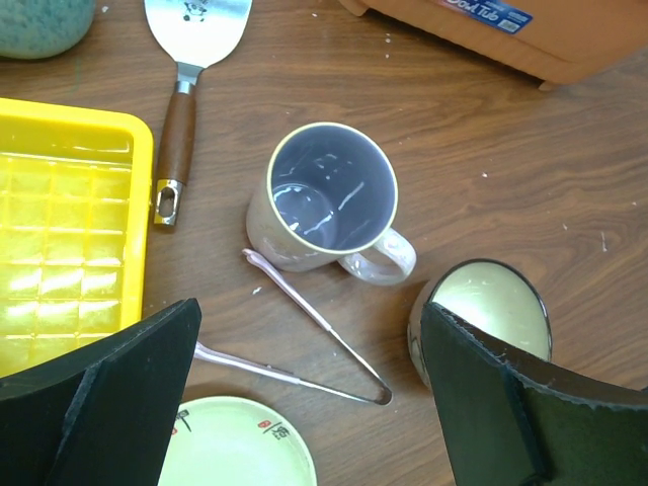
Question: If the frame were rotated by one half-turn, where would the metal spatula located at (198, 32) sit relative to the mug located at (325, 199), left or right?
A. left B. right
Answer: B

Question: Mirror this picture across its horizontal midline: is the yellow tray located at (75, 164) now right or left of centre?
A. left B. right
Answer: A

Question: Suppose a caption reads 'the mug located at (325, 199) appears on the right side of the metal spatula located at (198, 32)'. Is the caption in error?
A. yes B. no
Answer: B

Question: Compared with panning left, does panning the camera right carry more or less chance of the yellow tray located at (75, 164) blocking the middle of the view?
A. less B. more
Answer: A

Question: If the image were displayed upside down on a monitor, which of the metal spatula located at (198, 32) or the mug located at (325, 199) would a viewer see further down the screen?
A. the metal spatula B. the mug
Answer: A

